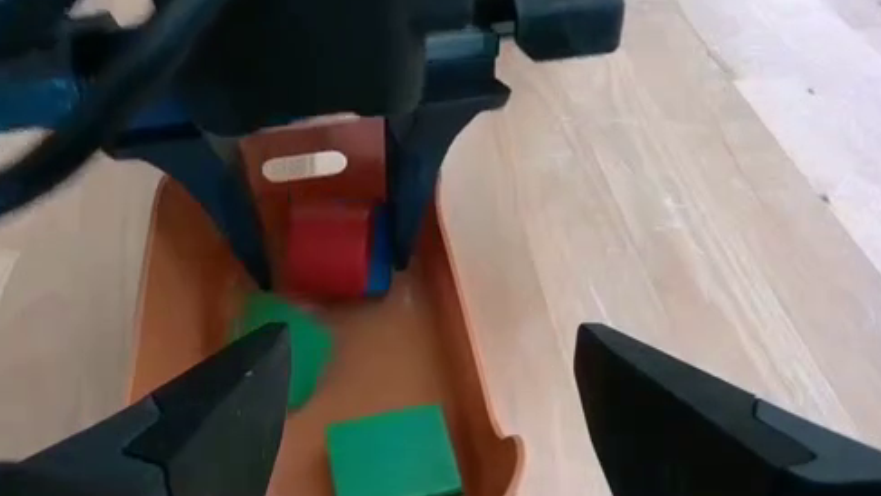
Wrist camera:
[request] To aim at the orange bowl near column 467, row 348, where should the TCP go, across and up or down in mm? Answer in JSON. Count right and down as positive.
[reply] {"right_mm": 17, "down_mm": 42}
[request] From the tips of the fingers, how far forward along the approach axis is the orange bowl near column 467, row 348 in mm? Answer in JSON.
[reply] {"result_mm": 68}
